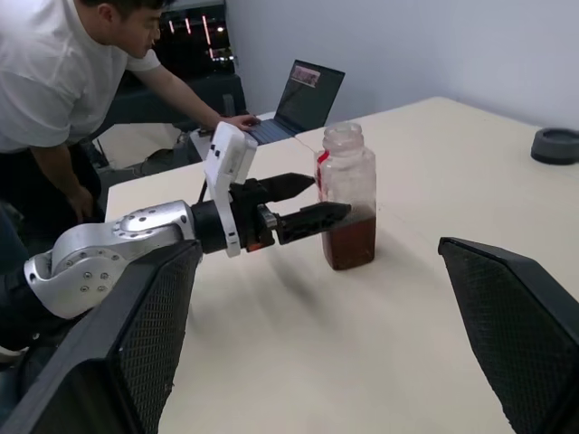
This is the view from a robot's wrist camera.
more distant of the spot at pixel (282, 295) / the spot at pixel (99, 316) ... spot at pixel (282, 295)
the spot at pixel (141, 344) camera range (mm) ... 63
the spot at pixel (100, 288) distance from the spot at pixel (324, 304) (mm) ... 197
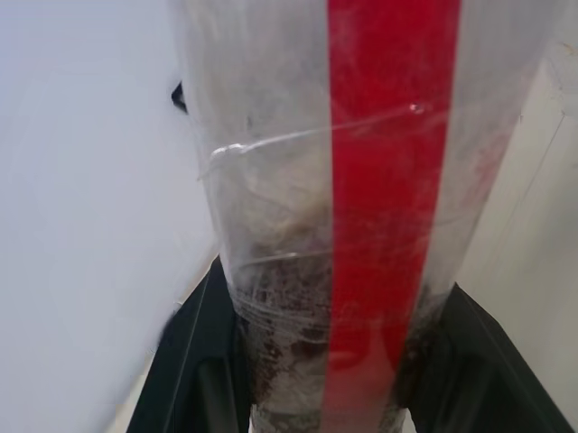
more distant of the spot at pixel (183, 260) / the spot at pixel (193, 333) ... spot at pixel (183, 260)
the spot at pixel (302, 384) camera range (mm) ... 64
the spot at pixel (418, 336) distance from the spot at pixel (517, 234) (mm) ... 211
